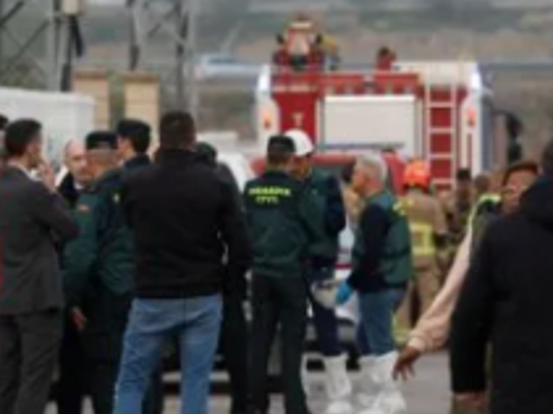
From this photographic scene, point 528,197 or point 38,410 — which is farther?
point 38,410

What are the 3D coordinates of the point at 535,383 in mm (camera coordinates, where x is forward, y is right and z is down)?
(12444, 877, 598)

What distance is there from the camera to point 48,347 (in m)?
18.6

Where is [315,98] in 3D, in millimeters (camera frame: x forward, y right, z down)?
(45153, 482, -1333)

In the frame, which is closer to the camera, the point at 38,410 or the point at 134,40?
the point at 38,410

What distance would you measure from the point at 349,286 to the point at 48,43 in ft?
60.2

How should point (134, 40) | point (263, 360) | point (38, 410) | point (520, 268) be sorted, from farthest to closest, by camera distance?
point (134, 40), point (263, 360), point (38, 410), point (520, 268)

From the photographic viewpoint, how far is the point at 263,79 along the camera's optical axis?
45585 millimetres

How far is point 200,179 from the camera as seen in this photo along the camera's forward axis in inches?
698

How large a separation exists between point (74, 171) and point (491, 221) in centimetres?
910

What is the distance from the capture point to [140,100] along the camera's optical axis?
58343 millimetres

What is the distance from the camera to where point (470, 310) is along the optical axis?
41.3 ft

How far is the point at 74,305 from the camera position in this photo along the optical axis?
20123 millimetres

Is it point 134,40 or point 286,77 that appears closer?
point 286,77

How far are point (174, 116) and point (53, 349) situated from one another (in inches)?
66.3

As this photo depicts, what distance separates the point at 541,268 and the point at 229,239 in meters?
5.46

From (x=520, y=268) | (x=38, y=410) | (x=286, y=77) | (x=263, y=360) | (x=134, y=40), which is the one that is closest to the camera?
(x=520, y=268)

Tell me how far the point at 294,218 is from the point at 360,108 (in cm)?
2067

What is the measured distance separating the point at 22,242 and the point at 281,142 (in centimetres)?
636

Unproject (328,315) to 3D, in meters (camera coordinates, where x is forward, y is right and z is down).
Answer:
(25.80, 0.37, 0.76)

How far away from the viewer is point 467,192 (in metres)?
37.1

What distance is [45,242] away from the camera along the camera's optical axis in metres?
18.5

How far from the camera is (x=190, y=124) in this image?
17.9 meters
